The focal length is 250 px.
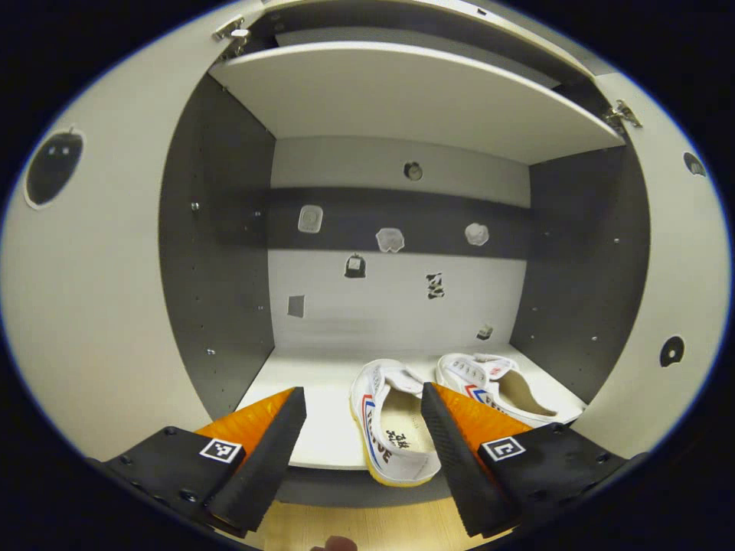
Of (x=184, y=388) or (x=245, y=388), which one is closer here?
(x=184, y=388)

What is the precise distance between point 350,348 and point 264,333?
6.97 inches

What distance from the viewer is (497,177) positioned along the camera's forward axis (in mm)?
437

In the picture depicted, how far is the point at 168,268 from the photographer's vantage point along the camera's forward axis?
0.456 feet

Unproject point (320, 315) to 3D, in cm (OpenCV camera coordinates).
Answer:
(-9.1, 8.8, 45.9)

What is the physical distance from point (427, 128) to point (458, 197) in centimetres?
16.5

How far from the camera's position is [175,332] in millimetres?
144

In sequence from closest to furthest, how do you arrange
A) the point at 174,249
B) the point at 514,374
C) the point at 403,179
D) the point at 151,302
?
the point at 151,302 < the point at 174,249 < the point at 514,374 < the point at 403,179

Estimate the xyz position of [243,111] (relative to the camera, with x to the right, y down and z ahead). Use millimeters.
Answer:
(-151, -232, 207)

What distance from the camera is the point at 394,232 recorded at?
444 millimetres

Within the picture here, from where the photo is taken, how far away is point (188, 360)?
15.8 centimetres

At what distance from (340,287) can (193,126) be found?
0.377m

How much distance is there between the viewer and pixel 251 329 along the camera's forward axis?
1.084 ft

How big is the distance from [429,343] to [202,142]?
21.28 inches

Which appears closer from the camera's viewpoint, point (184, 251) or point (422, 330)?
point (184, 251)

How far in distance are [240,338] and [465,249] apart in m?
0.437

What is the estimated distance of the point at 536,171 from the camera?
0.404m

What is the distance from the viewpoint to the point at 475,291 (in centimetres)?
48.3

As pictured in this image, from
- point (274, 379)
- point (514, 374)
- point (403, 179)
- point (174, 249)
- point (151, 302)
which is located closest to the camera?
point (151, 302)

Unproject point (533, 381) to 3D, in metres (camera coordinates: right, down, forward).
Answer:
(0.293, 0.209, 0.319)

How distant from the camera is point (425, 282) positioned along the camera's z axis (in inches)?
18.39

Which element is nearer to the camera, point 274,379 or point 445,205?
point 274,379

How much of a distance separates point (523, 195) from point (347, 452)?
61.9 centimetres
